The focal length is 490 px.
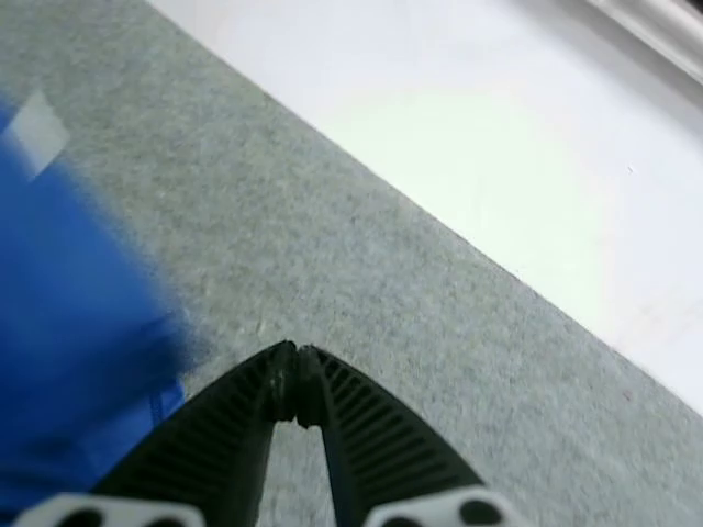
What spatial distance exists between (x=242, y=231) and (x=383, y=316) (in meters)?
0.14

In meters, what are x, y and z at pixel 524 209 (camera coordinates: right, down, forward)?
(0.175, -0.058, 0.527)

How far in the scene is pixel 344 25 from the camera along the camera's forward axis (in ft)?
1.66

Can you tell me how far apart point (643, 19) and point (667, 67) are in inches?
1.96

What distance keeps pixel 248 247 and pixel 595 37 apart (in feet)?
1.19

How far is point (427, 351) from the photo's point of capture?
0.41 metres

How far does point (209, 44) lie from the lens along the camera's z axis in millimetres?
548

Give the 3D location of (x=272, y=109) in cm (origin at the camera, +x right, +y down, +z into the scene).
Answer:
(-9.1, -16.2, 51.9)

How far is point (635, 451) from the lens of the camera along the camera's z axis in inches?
17.80

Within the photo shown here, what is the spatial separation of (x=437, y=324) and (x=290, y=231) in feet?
0.50

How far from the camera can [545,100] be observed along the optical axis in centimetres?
48.2

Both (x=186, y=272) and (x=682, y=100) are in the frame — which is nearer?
(x=186, y=272)

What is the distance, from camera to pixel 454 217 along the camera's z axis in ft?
1.80

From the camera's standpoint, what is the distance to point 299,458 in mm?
308

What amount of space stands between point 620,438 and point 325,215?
338 mm

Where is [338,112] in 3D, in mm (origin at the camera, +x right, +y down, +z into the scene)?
(-23, -165, 541)

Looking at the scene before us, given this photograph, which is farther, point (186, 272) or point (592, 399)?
point (592, 399)

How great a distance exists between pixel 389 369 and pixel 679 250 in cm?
33.8

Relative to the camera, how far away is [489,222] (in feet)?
1.78

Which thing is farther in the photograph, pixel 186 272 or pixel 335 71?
pixel 335 71

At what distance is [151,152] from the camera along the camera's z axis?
0.41m
